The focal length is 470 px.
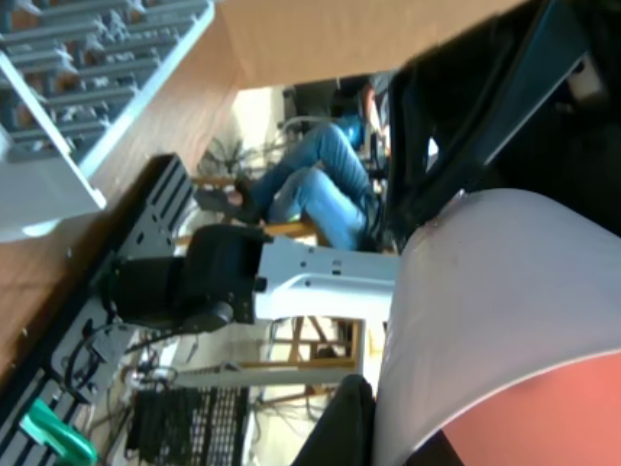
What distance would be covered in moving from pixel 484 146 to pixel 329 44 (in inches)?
31.13

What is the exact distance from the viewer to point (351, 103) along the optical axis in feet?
11.633

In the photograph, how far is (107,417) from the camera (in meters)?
1.721

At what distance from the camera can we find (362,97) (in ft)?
11.407

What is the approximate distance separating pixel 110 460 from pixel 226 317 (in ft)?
5.285

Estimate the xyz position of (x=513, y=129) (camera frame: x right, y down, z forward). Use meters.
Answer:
(0.051, -0.026, 0.113)

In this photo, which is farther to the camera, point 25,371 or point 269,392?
point 269,392

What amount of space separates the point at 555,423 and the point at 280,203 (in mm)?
1855

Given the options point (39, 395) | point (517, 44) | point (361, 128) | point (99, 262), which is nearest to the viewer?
point (517, 44)

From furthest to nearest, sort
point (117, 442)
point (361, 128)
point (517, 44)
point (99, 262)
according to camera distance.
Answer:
point (361, 128) > point (117, 442) > point (99, 262) > point (517, 44)

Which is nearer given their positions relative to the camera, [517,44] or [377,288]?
[517,44]

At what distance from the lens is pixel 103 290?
44.5 cm

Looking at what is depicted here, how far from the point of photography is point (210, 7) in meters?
0.601

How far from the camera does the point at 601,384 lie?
100mm

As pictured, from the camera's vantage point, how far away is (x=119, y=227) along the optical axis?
50.2 cm

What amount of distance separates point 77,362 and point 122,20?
13.54 inches

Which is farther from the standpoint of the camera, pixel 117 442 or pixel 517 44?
pixel 117 442

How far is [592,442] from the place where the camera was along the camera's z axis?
3.85 inches

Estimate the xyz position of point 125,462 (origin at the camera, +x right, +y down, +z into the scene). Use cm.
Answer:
(-65.8, 82.6, 177.8)

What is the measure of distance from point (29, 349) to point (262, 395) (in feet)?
5.588

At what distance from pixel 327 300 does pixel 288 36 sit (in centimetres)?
58.8

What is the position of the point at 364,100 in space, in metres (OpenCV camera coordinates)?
(0.406, -0.984, 3.469)

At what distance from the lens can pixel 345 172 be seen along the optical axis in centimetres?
203.9
